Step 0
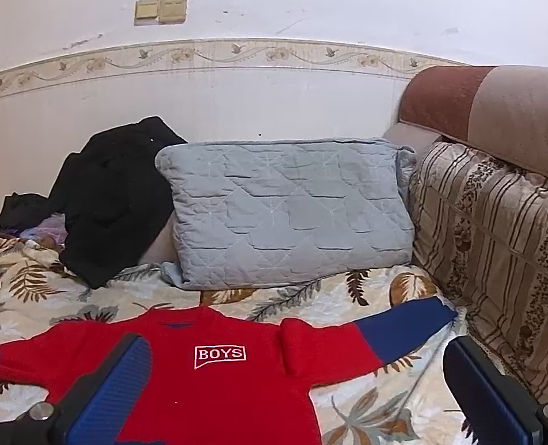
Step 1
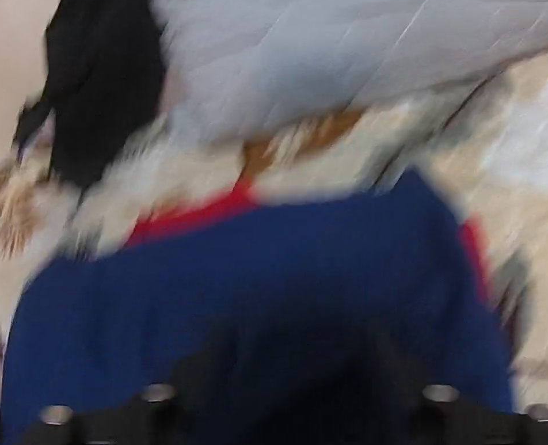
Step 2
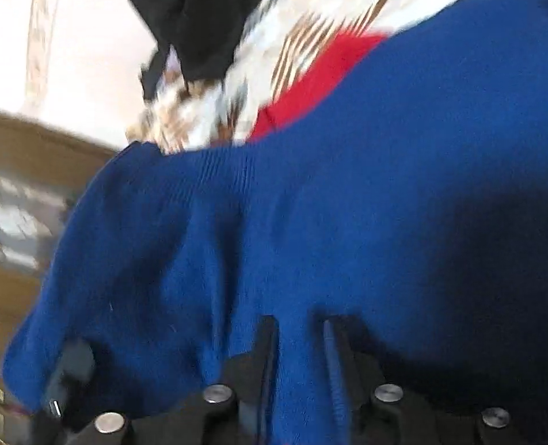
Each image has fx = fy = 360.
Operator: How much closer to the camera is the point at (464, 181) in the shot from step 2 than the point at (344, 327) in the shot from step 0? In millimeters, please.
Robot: 514 mm
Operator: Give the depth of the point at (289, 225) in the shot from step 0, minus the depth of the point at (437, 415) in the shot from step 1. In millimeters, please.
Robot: 714 mm
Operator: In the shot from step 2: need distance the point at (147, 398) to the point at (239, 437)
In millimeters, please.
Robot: approx. 119 mm
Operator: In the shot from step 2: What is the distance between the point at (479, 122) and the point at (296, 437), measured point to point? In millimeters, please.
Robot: approx. 149 mm
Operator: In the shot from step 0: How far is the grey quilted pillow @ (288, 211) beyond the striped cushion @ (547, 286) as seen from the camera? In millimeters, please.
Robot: approx. 362 mm
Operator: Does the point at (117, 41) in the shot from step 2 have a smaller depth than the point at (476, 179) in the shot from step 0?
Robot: no
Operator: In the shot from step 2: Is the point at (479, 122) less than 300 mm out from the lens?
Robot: yes
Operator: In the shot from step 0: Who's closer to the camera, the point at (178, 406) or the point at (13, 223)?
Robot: the point at (178, 406)
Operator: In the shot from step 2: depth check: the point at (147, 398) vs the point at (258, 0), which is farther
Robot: the point at (258, 0)
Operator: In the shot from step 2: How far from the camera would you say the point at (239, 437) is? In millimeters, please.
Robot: approx. 68 mm
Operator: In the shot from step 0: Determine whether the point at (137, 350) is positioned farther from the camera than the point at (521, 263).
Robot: no
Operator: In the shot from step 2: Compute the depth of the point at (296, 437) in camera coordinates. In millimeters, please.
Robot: approx. 131 mm
